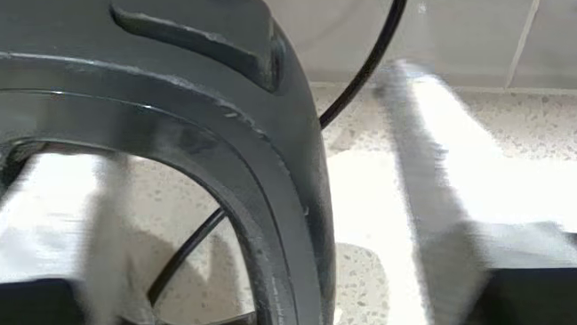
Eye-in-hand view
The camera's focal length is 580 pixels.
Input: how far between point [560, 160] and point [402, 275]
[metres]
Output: The direct distance between point [560, 160] and point [402, 275] works out to 0.130 metres.
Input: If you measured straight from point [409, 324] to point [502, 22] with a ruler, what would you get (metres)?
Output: From point [409, 324] to point [502, 22] it is 0.170 metres.
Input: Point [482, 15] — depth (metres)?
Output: From where the picture was taken, point [482, 15] is about 0.331 metres away.
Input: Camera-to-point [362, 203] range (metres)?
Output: From the viewpoint of this photo, point [362, 203] is 0.351 metres away.
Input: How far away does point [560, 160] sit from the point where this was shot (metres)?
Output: The z-distance from the camera to point [560, 160] is 0.375 metres.
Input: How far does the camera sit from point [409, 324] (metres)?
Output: The z-distance from the camera to point [409, 324] is 0.307 metres.
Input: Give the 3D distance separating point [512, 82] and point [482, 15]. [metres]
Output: Point [512, 82] and point [482, 15] are 0.054 metres apart.
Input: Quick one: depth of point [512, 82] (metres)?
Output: The image puts point [512, 82] at a depth of 0.365 metres.
